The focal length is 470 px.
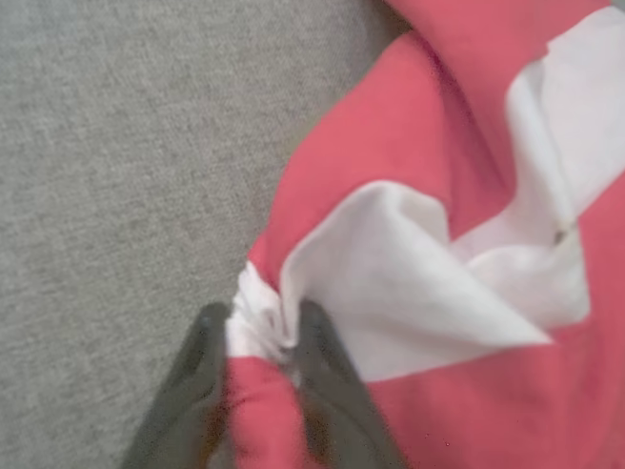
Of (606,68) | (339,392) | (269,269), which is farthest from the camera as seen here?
(606,68)

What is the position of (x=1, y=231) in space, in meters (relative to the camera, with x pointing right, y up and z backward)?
(-0.064, 0.001, -0.089)

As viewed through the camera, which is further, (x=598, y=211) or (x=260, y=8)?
(x=260, y=8)

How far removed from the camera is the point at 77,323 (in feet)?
0.29

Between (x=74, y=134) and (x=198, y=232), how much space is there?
0.04 metres

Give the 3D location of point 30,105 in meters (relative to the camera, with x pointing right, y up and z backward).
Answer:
(-0.064, 0.030, -0.102)

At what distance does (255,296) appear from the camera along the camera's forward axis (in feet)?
0.31

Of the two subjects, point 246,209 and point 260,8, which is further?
point 260,8

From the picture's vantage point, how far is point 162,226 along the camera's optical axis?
0.10 metres

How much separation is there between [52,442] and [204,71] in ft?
0.32

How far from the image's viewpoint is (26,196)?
0.307 feet

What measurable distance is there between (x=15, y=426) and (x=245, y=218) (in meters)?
0.07

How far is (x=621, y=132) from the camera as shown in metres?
0.12

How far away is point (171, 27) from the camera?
4.99 inches

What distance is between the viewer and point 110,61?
115mm

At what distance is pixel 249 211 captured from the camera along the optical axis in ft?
0.38

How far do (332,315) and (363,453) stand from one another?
1.23 inches

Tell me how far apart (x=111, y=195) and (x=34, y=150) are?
19 mm

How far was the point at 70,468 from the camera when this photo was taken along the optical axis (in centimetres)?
8.0

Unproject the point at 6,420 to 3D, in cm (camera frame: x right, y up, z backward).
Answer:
(-5.7, -3.5, -7.8)

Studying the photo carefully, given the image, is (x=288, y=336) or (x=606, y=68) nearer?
(x=288, y=336)

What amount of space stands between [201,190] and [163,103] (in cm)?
2.5

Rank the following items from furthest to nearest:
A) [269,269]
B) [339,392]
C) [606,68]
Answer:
[606,68] → [269,269] → [339,392]
